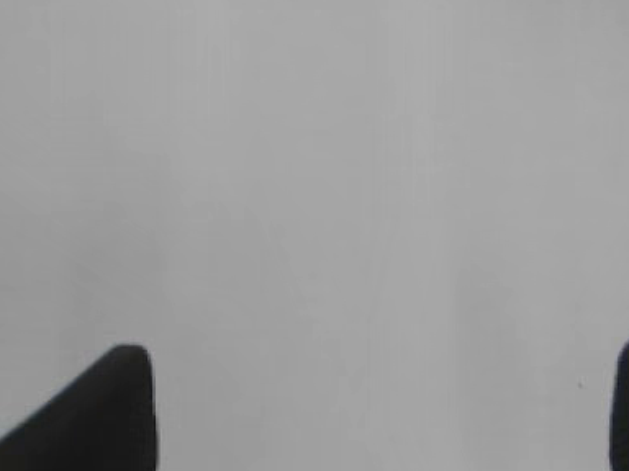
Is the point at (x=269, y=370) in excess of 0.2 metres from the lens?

Yes

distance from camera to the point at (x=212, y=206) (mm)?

309 millimetres

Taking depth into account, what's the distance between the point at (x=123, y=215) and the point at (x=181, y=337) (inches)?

2.0 inches

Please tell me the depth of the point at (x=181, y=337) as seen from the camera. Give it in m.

0.301 metres

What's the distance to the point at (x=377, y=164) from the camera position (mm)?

305 millimetres

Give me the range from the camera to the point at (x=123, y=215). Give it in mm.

312 millimetres

